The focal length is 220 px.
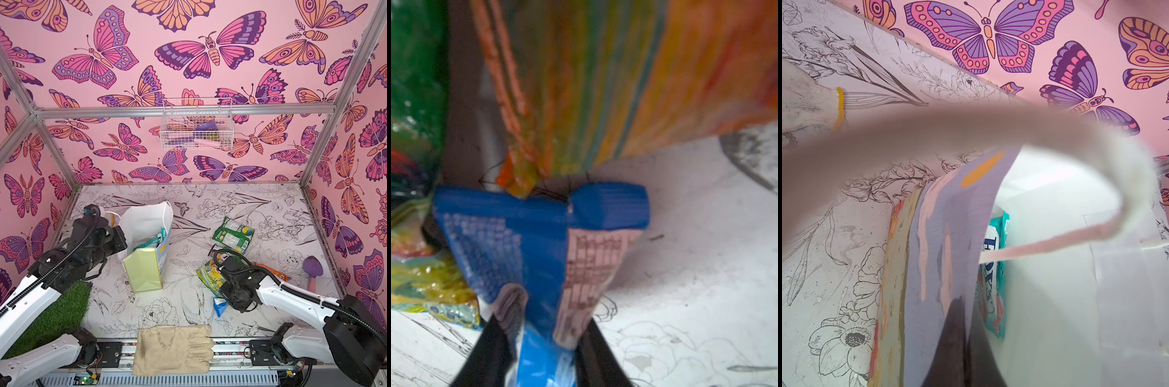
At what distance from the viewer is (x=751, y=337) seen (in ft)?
0.347

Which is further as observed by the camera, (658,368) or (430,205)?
(658,368)

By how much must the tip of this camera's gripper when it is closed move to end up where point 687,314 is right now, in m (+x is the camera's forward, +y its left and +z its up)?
(0.011, -0.062, 0.001)

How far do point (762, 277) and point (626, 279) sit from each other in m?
0.045

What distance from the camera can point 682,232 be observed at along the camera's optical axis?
3.38 inches

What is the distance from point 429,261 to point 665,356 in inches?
4.59

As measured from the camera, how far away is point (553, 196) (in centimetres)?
8.1

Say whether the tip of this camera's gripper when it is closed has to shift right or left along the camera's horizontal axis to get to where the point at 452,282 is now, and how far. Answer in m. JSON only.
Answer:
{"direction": "left", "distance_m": 0.025}

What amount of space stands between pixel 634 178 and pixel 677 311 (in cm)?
6.2

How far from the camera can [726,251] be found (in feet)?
0.289

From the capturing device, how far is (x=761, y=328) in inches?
4.05

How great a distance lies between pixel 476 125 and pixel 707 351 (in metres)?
0.133

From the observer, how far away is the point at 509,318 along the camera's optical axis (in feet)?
0.245

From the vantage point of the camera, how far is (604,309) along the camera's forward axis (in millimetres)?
108

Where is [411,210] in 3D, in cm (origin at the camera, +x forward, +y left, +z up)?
(5.0, 4.5, -0.4)

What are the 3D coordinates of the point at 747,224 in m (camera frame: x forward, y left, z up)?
(0.083, -0.051, -0.009)

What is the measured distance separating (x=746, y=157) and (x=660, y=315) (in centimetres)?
6.9

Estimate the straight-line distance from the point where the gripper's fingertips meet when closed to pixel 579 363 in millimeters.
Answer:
24

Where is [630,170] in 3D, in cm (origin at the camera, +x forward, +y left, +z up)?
(7.6, -1.4, 0.7)

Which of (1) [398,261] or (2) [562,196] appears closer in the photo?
(1) [398,261]

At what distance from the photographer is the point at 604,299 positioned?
0.105 m

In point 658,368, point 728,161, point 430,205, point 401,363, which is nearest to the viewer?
point 430,205

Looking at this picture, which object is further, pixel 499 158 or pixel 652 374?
pixel 652 374

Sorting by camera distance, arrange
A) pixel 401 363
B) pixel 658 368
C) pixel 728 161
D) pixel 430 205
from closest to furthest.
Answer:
1. pixel 430 205
2. pixel 728 161
3. pixel 658 368
4. pixel 401 363

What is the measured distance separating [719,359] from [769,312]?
0.033 metres

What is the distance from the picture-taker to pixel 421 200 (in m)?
0.050

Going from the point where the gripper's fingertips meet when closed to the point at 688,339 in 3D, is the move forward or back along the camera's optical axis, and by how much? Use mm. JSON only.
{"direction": "forward", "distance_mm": 18}
